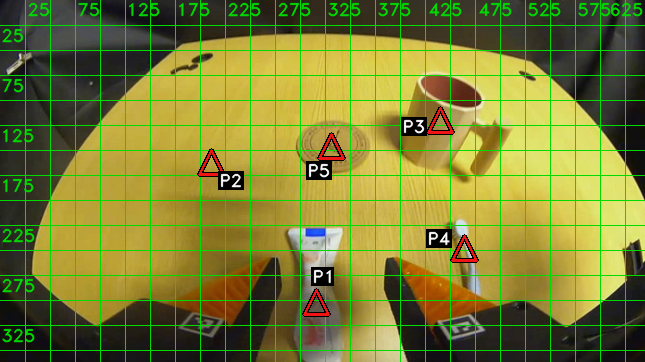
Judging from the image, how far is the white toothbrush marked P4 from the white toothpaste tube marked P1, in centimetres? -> 15.2 centimeters
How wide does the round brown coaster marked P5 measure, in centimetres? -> 9.0 centimeters
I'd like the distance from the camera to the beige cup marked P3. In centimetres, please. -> 23.5 centimeters
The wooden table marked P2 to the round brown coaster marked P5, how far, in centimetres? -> 15.3 centimeters
